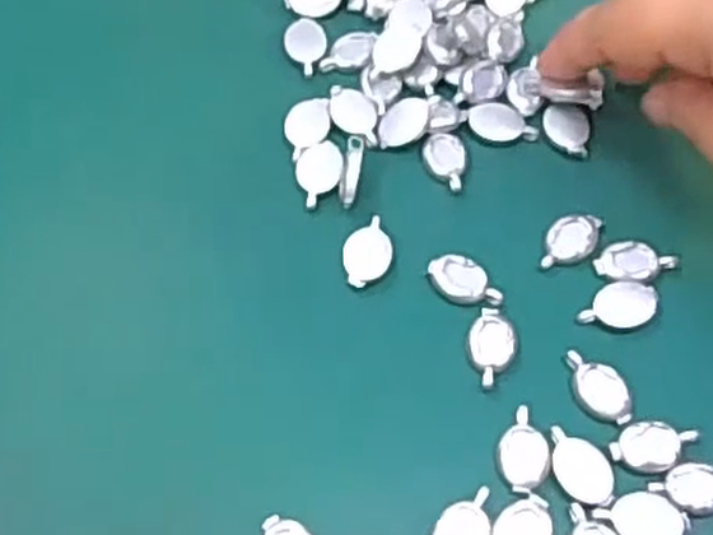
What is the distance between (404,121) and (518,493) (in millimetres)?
122

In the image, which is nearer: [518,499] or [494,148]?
[518,499]

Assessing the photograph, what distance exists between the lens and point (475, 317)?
0.885ft

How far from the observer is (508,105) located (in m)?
0.304

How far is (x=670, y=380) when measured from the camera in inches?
10.36

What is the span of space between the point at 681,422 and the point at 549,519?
4.7cm

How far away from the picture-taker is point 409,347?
267 mm

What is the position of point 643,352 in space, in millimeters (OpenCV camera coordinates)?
(81, 24, 267)

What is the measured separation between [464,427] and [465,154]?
0.089 metres

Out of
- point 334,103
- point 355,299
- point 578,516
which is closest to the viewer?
point 578,516

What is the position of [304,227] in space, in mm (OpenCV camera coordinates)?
(-16, -12, 283)

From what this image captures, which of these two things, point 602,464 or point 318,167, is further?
point 318,167

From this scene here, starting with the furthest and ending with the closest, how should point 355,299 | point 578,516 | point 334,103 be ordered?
point 334,103 > point 355,299 > point 578,516

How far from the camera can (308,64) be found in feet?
1.022

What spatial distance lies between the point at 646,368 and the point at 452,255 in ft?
0.207

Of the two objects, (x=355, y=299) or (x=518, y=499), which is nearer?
(x=518, y=499)

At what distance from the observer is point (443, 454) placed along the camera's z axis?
0.826 feet

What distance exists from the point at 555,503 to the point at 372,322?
7.1 cm

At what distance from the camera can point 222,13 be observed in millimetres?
324

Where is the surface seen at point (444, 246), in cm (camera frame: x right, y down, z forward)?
(2.7, -0.6, 28.1)

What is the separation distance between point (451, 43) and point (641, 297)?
0.101m

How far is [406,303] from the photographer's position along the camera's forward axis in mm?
273

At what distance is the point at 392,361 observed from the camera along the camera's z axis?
0.871ft
